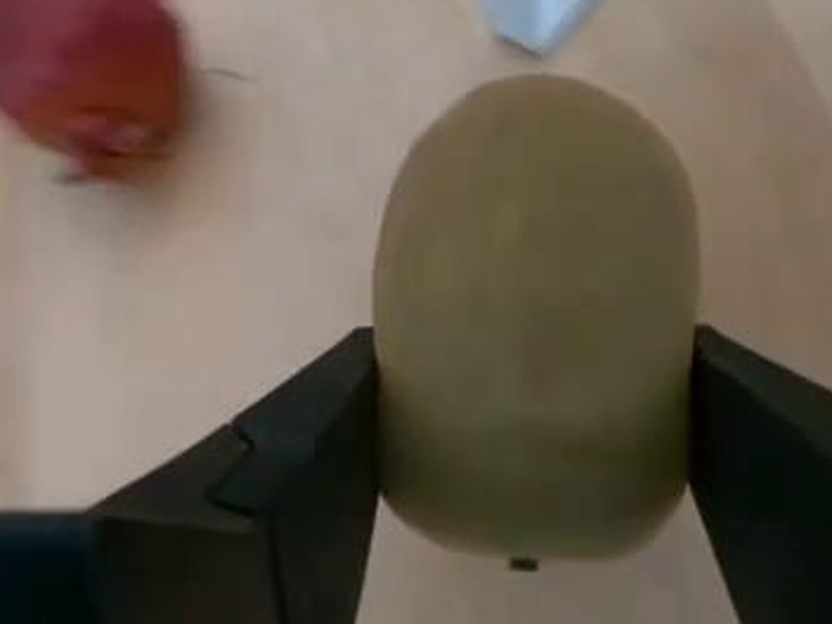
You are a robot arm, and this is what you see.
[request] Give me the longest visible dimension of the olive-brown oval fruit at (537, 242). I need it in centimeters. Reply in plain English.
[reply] I make the olive-brown oval fruit at (537, 242) about 6.0 centimetres.
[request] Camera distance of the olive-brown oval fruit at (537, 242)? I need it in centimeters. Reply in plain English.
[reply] It's roughly 8.8 centimetres from the lens.
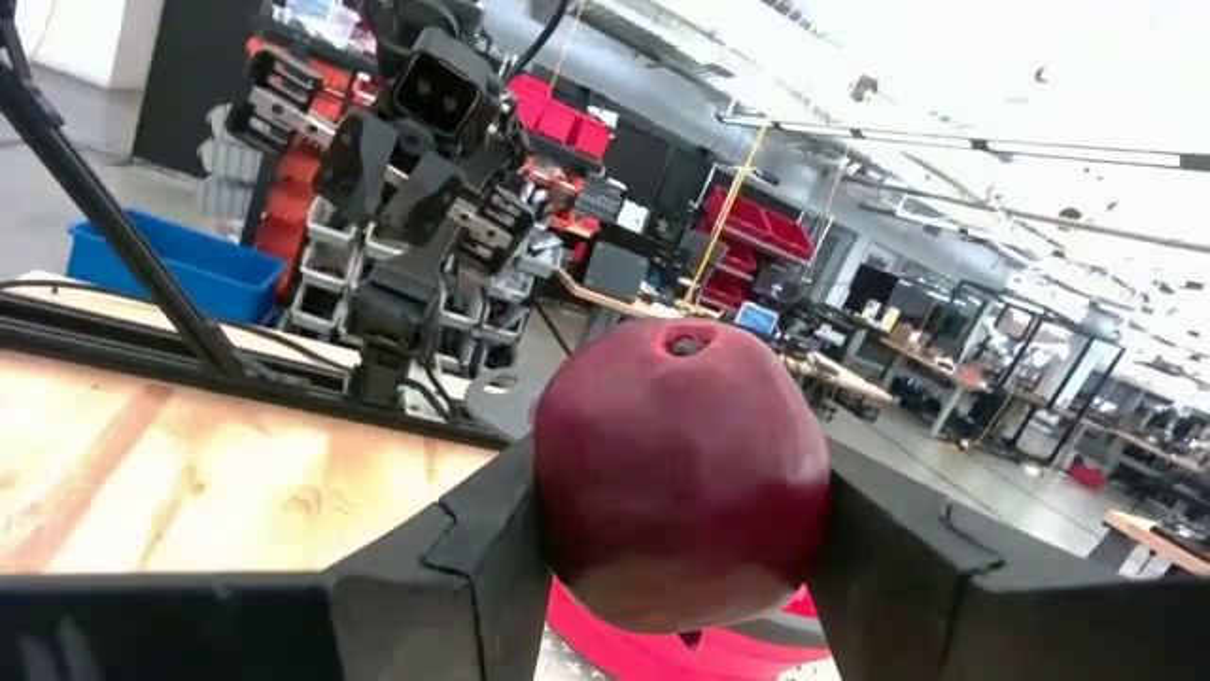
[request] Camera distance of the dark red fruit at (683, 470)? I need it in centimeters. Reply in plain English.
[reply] It's roughly 7.6 centimetres from the lens.
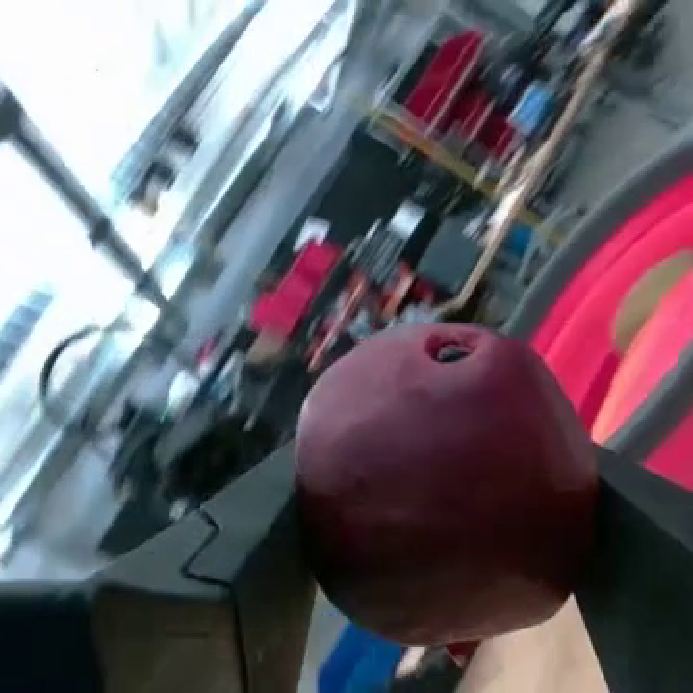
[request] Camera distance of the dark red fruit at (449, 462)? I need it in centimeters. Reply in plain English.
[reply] It's roughly 7.6 centimetres from the lens.
